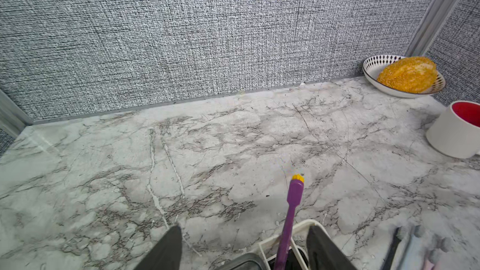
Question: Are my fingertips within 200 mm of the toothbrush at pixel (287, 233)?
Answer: Yes

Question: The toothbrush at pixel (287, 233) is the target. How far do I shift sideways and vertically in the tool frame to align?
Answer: Right 46 mm; down 83 mm

